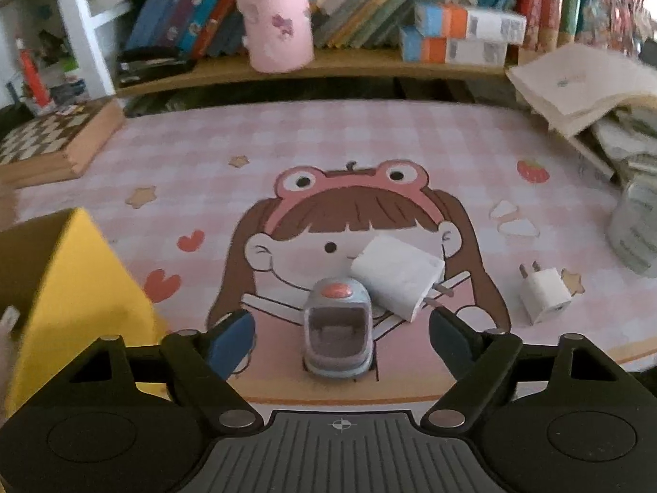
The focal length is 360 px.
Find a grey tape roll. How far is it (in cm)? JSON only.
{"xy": [648, 233], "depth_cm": 21.9}
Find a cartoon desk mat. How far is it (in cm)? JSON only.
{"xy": [342, 147], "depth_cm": 36.9}
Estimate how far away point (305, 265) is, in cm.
26.6
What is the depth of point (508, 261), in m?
0.259
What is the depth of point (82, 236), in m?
0.142
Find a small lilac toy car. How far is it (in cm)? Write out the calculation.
Pixel: (337, 328)
Edges: (303, 328), (373, 328)
Span in pixels = 373 − 303 = 70 px
True span ≈ 3.7 cm
Depth = focal length × true span ÷ span in pixels = 360 × 3.7 ÷ 70 = 19.0 cm
